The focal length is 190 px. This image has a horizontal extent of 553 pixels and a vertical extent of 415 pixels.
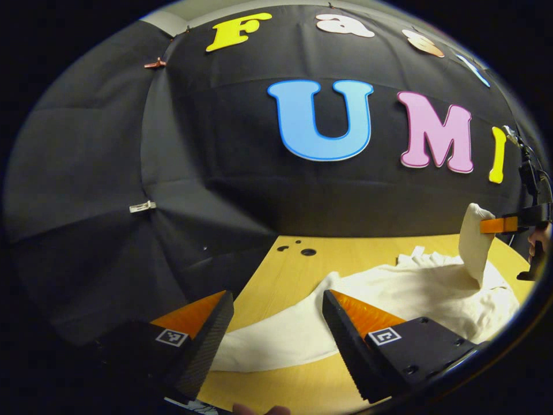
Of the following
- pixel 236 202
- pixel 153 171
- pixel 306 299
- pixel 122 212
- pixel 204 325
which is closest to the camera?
pixel 204 325

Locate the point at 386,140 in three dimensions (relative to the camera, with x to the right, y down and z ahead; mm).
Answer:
(356, -248, 489)

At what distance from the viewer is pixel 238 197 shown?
2.320 ft

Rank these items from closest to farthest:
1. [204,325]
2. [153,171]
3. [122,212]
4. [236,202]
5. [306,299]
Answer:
[204,325] < [306,299] < [122,212] < [153,171] < [236,202]

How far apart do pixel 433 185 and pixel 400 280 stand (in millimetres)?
424

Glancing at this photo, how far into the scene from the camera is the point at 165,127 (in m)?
0.542

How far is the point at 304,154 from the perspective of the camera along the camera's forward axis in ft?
1.870

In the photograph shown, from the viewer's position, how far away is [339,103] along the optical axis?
1.552 feet

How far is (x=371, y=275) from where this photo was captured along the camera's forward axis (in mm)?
424

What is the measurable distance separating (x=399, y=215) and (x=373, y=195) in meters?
0.154

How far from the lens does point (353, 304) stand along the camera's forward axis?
0.356 ft

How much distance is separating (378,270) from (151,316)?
79.2cm

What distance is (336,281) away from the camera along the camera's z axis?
0.402 m

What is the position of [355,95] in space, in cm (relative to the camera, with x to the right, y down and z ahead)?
(25.0, -40.3, 44.5)

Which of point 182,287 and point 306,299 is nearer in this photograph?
point 306,299

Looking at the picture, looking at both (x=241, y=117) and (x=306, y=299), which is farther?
(x=241, y=117)

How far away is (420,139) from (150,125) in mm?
952

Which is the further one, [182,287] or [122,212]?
[182,287]

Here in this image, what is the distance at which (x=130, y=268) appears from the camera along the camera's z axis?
1.437 feet

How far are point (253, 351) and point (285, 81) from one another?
0.800 m

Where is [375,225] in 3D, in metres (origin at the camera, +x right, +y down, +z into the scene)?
(0.385, 0.078, 0.643)

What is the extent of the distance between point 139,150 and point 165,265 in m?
0.482

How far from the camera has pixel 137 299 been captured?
42.5cm
